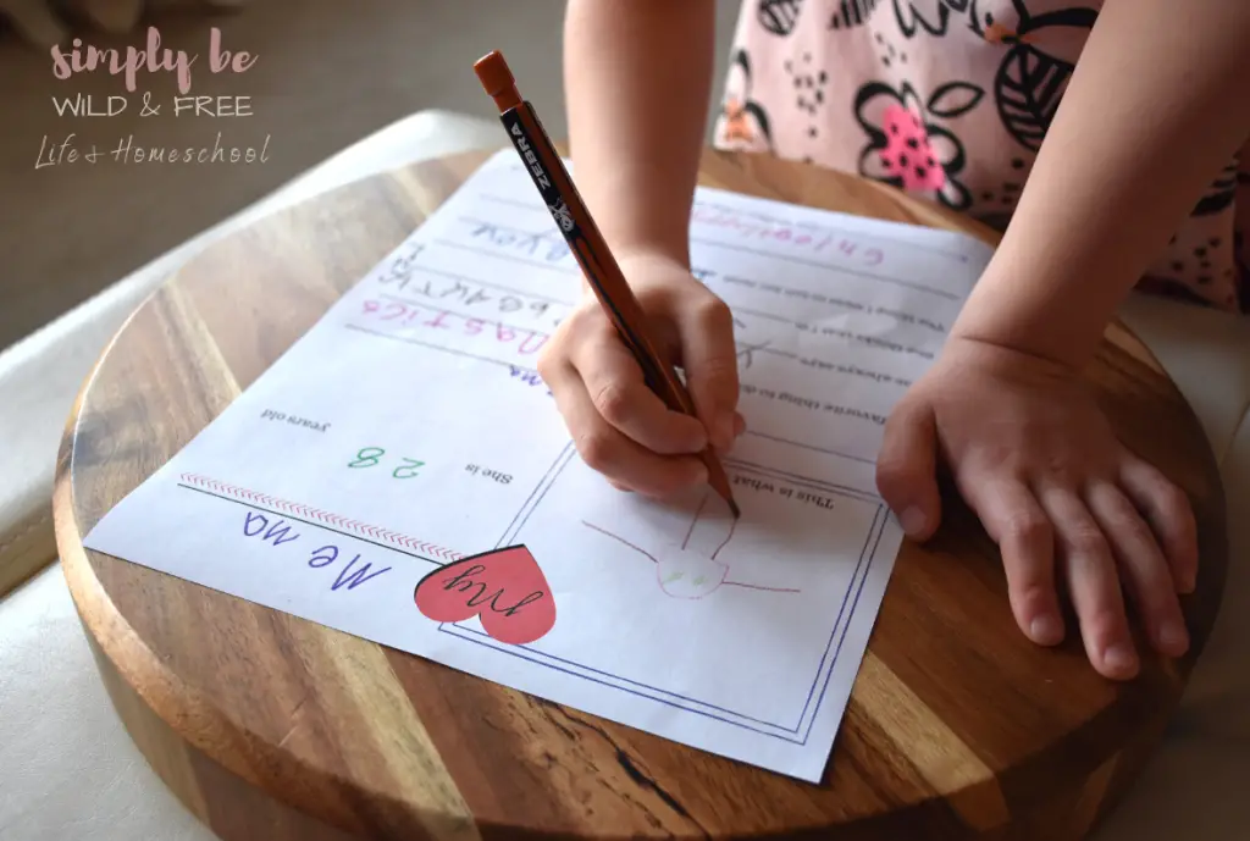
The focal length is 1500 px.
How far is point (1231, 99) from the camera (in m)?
0.439
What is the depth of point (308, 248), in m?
0.548
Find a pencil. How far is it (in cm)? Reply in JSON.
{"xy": [590, 249], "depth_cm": 41.0}
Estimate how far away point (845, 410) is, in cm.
46.5
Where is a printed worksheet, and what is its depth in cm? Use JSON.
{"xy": [510, 498], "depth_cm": 43.5}
